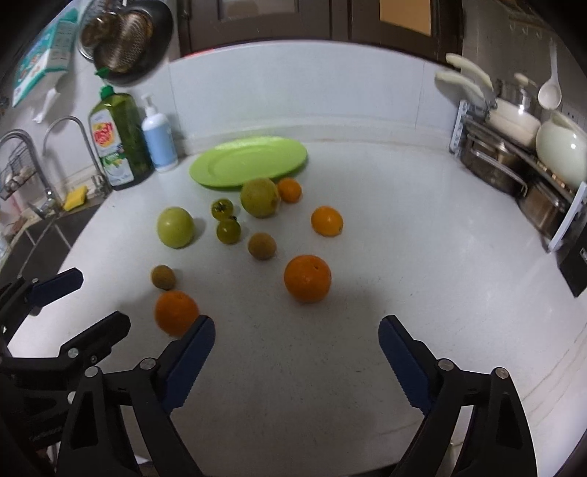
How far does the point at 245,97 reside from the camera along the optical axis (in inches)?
16.14

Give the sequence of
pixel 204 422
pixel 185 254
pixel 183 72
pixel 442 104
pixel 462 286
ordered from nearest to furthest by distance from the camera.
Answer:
pixel 204 422 < pixel 462 286 < pixel 185 254 < pixel 183 72 < pixel 442 104

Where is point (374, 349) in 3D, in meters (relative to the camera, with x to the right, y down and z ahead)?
(0.066, 0.081, 0.170)

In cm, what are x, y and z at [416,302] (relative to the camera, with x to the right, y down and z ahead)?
(11.9, 4.9, 19.9)

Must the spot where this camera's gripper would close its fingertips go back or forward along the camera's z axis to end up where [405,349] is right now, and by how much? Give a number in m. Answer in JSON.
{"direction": "back", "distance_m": 0.051}

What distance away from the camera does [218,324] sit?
7.47 inches

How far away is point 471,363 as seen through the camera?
14.6cm

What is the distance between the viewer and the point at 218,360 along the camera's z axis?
0.17 meters

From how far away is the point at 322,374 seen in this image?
159 mm

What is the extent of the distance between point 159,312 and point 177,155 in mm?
465

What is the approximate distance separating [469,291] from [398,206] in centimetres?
16.3

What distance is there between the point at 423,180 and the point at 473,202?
0.11 metres

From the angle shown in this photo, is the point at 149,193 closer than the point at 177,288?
No

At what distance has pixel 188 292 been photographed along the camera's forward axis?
0.700 feet

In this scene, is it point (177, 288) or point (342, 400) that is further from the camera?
point (177, 288)

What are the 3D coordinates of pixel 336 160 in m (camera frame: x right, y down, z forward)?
(0.078, -0.180, 0.414)

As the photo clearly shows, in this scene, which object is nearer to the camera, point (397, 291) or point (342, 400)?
point (342, 400)

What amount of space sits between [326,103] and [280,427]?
565 mm

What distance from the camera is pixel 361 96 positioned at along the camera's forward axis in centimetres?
42.1

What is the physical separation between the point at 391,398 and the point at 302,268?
133 mm

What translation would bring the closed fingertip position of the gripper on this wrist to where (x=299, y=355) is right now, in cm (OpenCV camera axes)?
(0.1, 4.7, 4.1)

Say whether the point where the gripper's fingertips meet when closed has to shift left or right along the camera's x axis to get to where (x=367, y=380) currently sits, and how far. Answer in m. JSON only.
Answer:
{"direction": "right", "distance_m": 0.055}

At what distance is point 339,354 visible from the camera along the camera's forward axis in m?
0.17

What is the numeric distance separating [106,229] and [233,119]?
361 millimetres

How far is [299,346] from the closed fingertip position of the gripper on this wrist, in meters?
0.06

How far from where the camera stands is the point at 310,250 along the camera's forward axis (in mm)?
251

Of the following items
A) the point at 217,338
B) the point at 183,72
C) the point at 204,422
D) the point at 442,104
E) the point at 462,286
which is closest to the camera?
the point at 204,422
